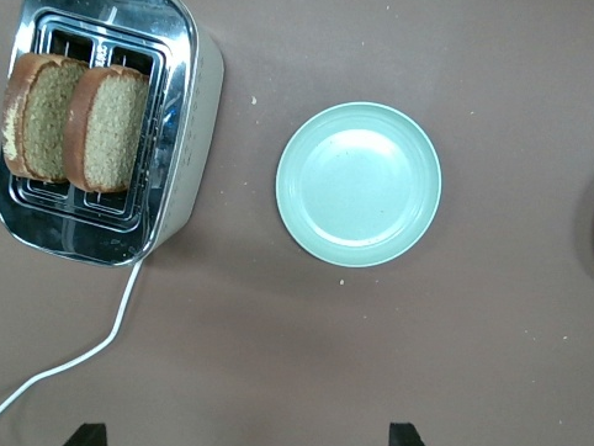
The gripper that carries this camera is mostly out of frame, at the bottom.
How far is the fingertip position from the bread slice near column 42, row 81? Use inches. Roughly is fine. Leave out the unit.
13
How far is the fingertip position from the toaster near column 96, row 16? Use inches. Roughly is fine. Leave out the unit.
14
